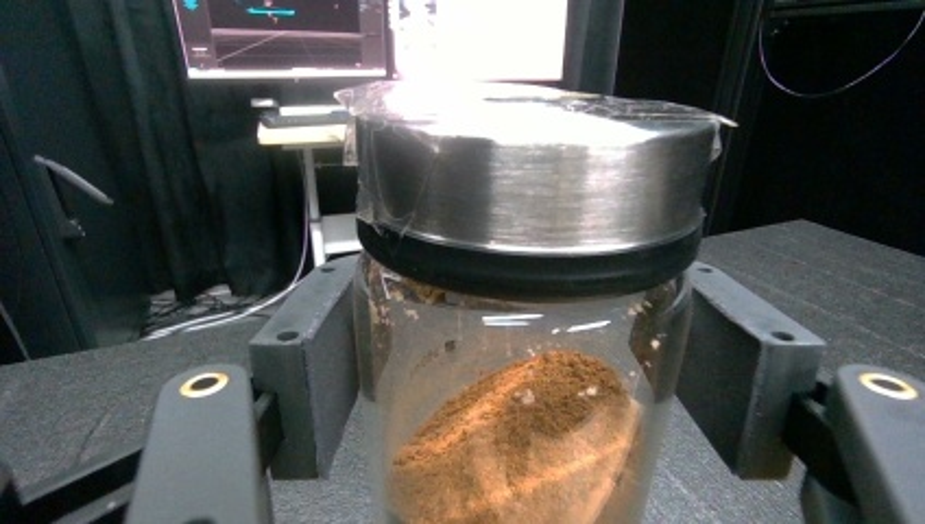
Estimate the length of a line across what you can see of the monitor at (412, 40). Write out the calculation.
Actual size ≈ 139.0 cm
Endpoints: (182, 40), (563, 40)
Apparent size = 563 − 182 = 381 px
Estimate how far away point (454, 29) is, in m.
2.042
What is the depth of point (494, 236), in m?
0.060
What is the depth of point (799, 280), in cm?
29.3
